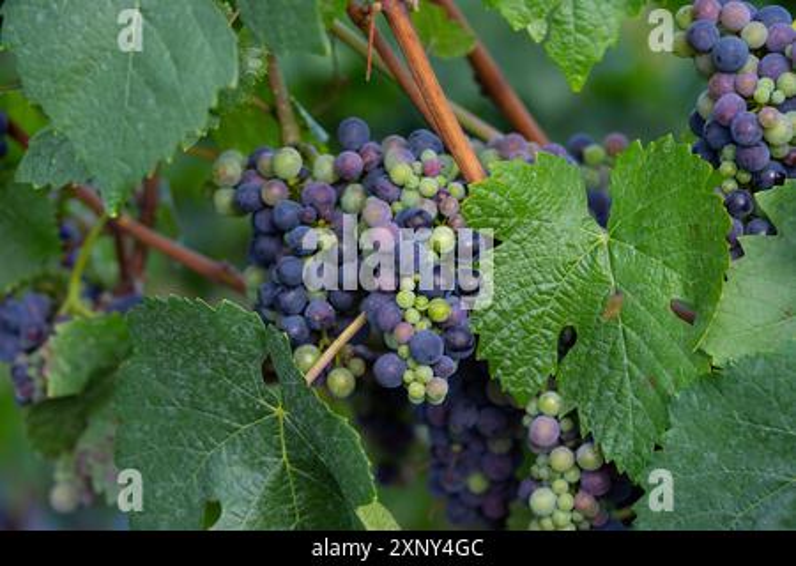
**Before I do anything, I need to know how wide the grape leaf at (604,287) is.
1) 2.4 inches
2) 0.5 inches
3) 1.1 inches
4) 5.1 inches**
4

**How wide does the bunch of grapes at (317,236) measure?
1) 4.1 inches
2) 1.9 inches**
1

**Distance of the bunch of grapes at (317,236) relative to the grape leaf at (604,287)?
1) 4.9 inches
2) 3.0 inches
3) 8.1 inches**
1

**Depth estimate for the grape leaf at (604,287), please.
1) 72.0 inches
2) 33.4 inches**
2

